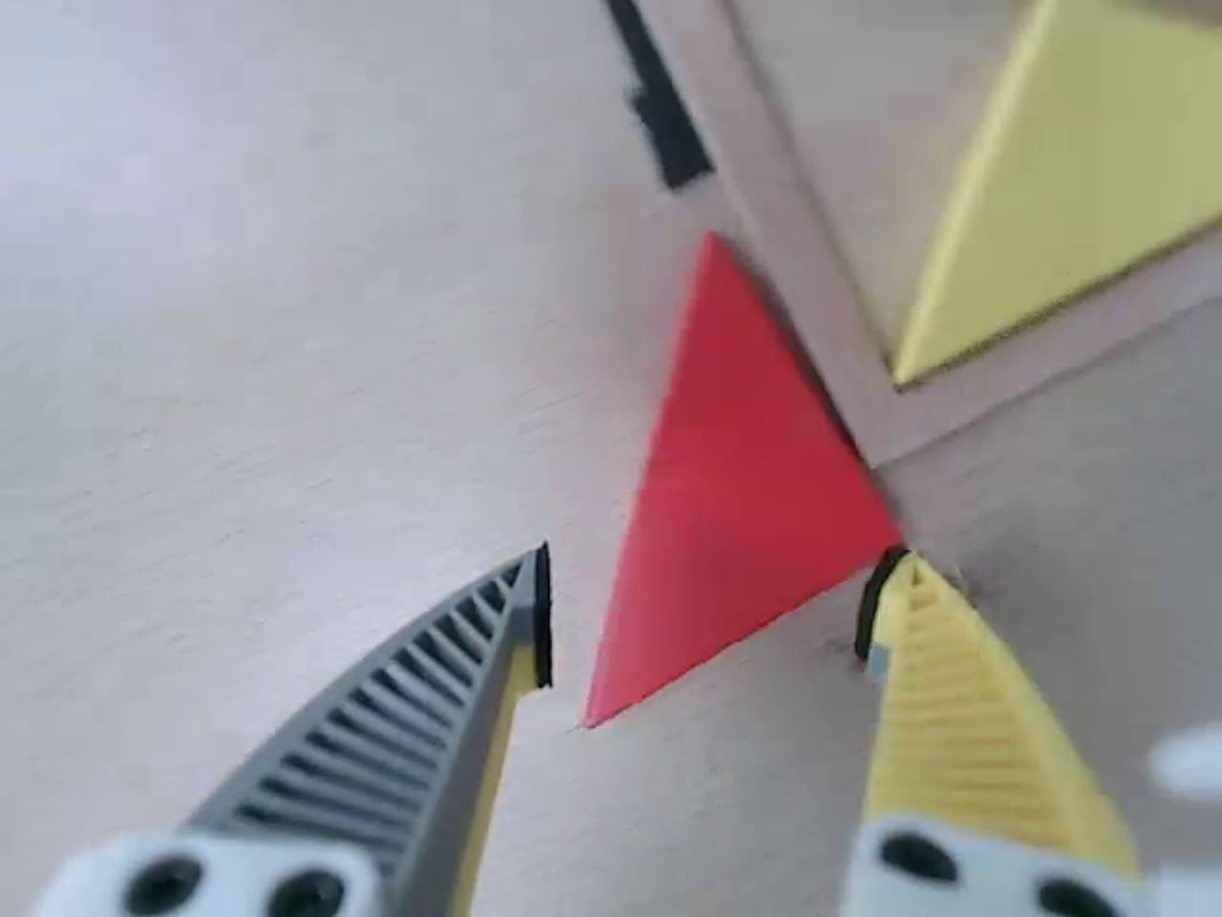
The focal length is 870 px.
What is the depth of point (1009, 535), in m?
0.162
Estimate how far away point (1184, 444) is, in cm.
15.8
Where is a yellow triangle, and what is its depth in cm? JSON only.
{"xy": [1093, 167], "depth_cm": 14.3}
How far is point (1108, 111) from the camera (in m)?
0.141
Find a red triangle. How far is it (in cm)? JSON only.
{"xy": [757, 514], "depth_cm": 15.8}
